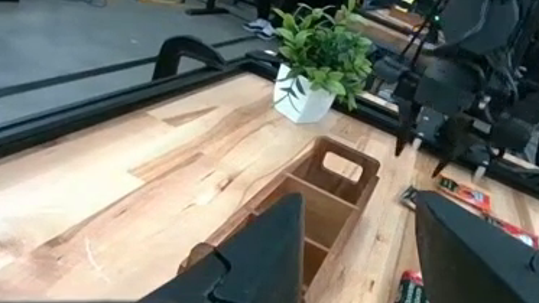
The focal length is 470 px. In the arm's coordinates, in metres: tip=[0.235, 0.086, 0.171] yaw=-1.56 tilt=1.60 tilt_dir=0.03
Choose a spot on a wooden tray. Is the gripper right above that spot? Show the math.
Wooden tray: pixel (335, 215)
Going straight down, the gripper lands: below the picture
Offset right in the picture ~ 0.048 m
Offset up in the picture ~ 0.261 m
Picture right, in the arm's axes = (cos(yaw), sin(yaw)) = (cos(-1.56), sin(-1.56)) = (0.011, -1.000)
Picture up, in the arm's axes = (-sin(yaw), cos(yaw)) = (1.000, 0.011)
Move = offset right * picture right + offset up * picture up = 0.048 * (0.011, -1.000) + 0.261 * (1.000, 0.011) = (0.262, -0.045) m
New position = tip + move = (0.235, 0.086) + (0.262, -0.045) = (0.497, 0.041) m
Distance to move = sqrt(0.262**2 + (-0.045)**2) = 0.266 m
Lined up (within 0.02 m)? 0.266 >= 0.02, so no
